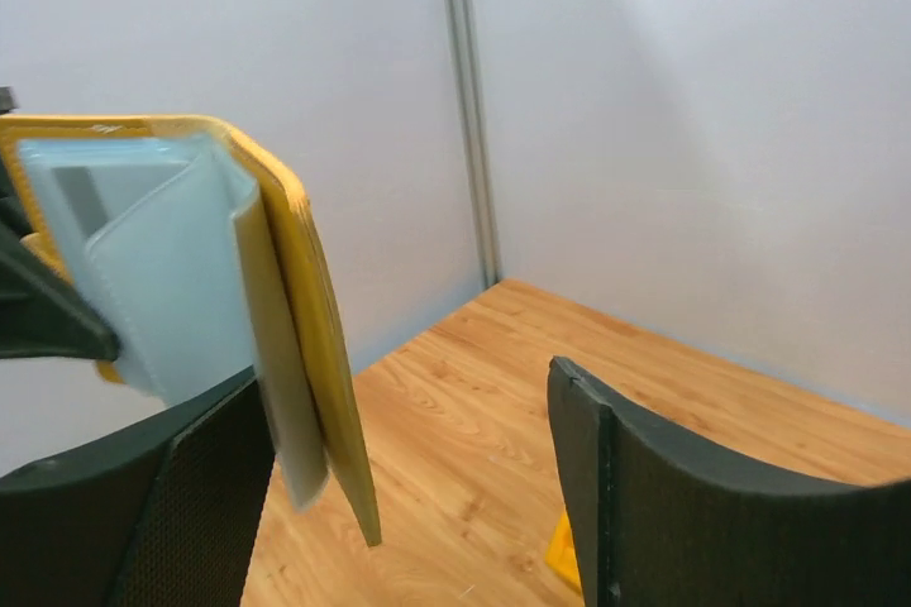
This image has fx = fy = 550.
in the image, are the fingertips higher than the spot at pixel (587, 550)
yes

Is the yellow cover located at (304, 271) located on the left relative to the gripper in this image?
yes

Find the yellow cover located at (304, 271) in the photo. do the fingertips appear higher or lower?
lower

